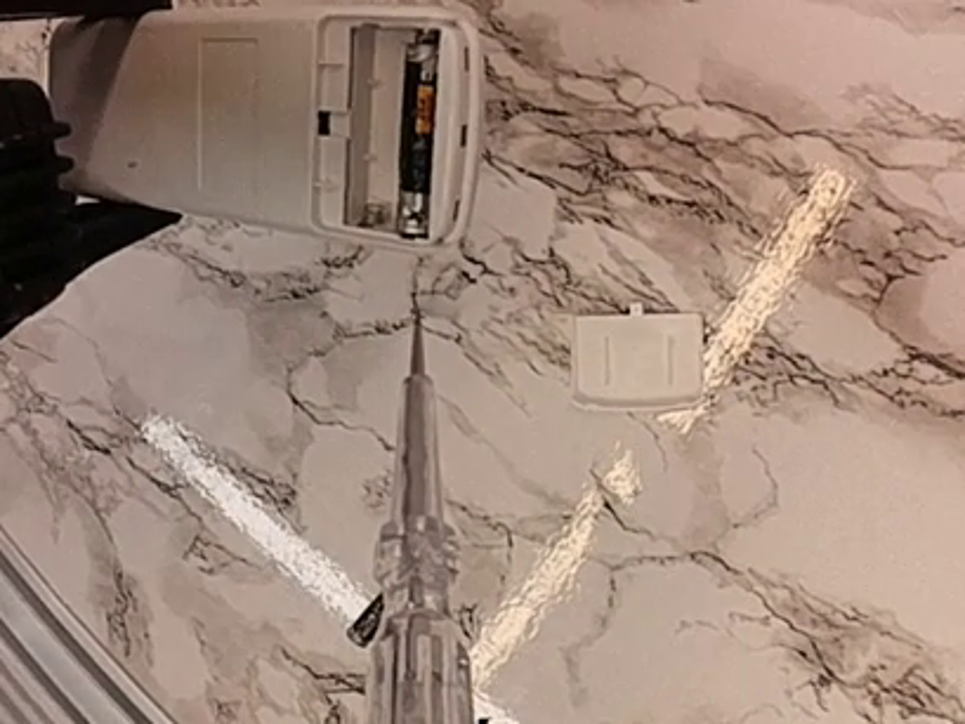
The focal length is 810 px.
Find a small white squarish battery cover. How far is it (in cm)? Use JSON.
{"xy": [638, 359], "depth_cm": 28.9}
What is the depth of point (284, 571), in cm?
32.3
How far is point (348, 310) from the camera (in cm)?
32.7
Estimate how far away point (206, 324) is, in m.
0.347
